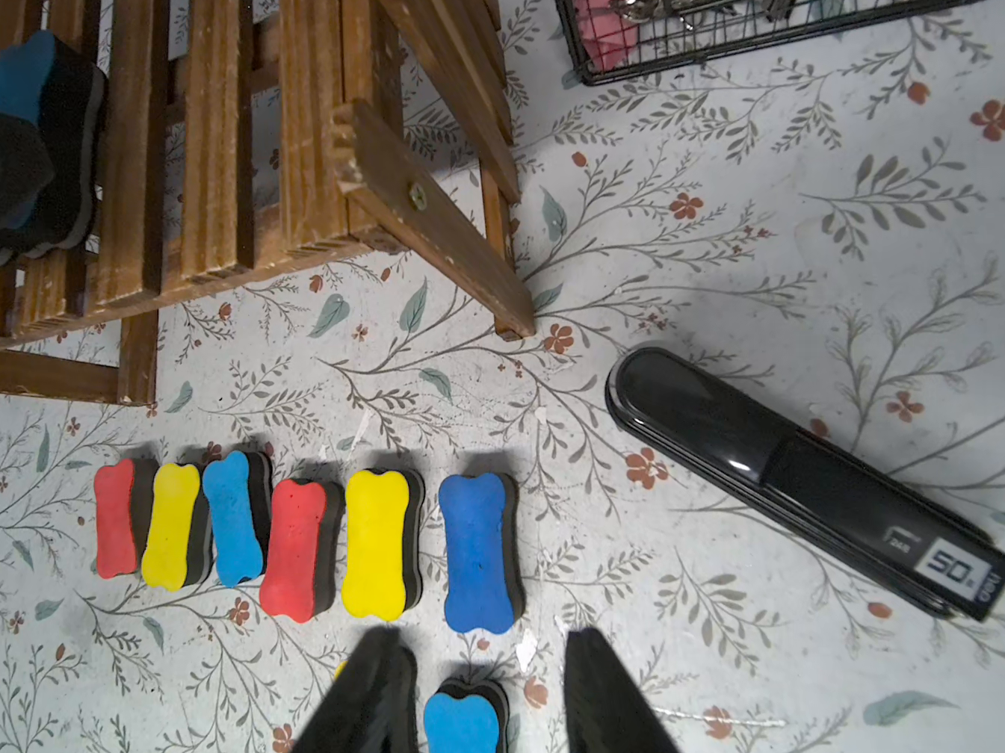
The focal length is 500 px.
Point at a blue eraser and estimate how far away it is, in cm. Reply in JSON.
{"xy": [476, 501], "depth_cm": 25.1}
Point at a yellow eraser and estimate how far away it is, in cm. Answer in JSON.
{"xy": [382, 589], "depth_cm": 26.3}
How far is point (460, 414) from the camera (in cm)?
28.5
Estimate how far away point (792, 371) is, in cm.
23.2
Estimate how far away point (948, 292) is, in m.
0.217
